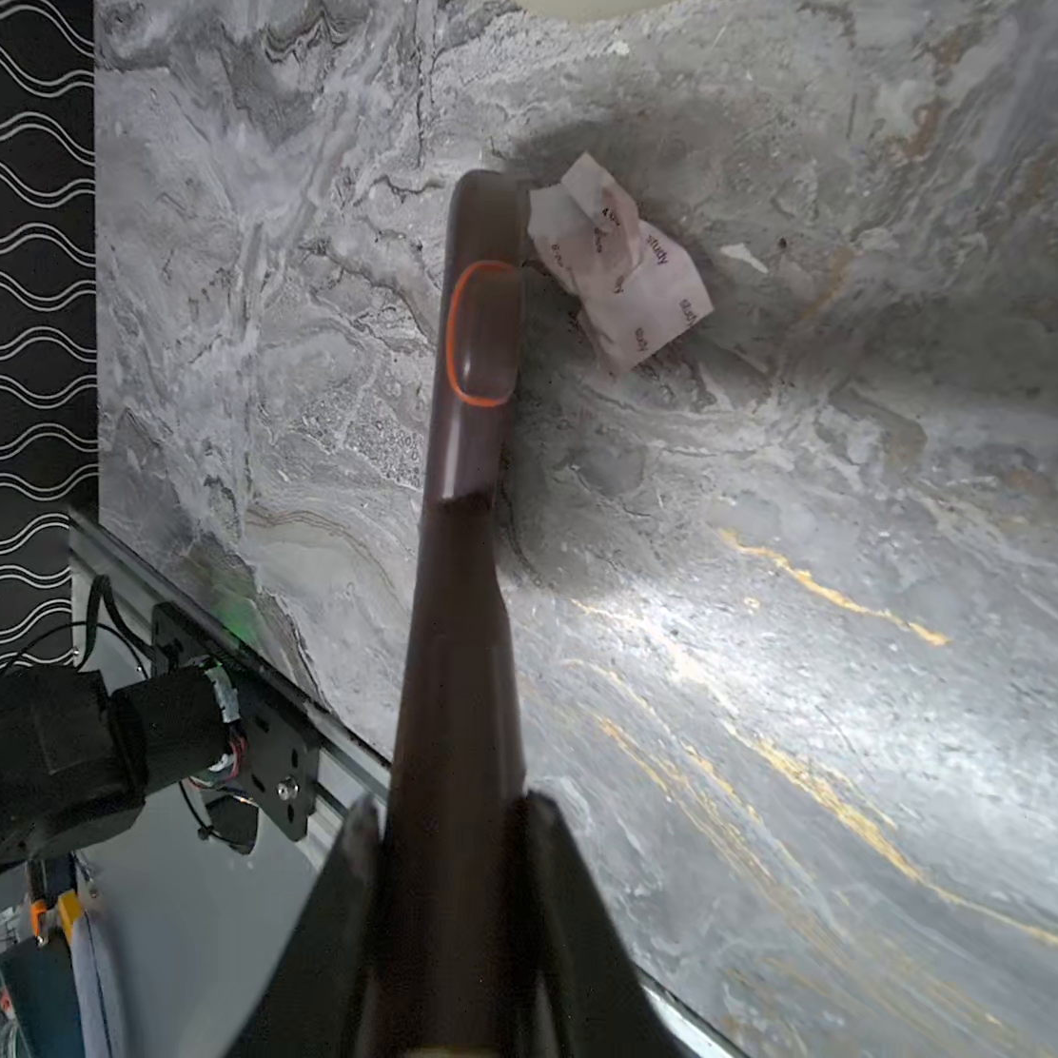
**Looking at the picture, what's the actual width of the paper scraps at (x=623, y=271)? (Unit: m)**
0.037 metres.

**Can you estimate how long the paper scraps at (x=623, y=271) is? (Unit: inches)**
2.8 inches.

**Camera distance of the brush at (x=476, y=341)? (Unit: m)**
0.166 metres.

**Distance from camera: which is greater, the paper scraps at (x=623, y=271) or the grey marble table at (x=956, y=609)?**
The paper scraps.

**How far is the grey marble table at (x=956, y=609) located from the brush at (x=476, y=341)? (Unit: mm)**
142 millimetres.

